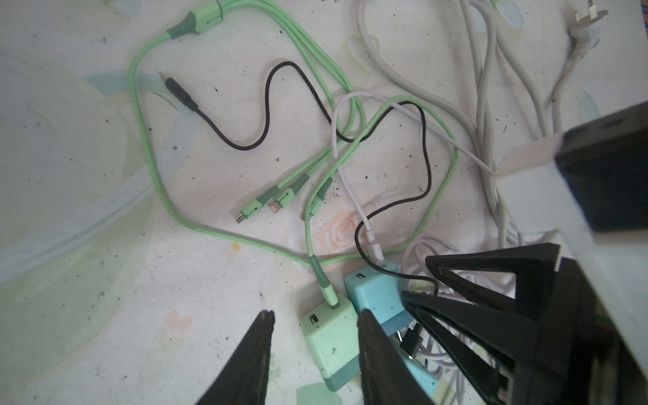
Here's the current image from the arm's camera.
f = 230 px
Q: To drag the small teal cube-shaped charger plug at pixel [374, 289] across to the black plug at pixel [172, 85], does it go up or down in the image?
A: up
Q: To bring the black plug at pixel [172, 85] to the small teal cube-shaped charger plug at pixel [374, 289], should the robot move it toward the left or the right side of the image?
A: right
